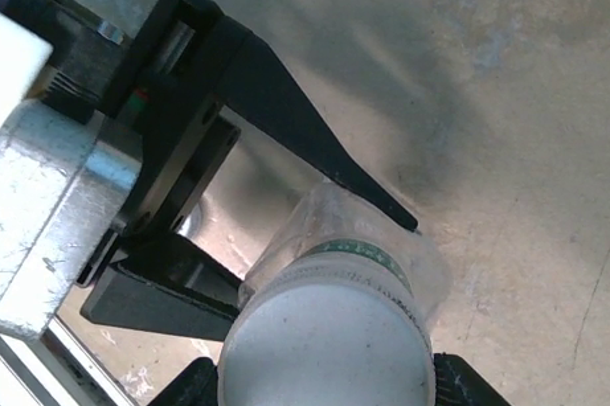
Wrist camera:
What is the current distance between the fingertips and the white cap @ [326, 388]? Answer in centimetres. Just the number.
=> 0.8
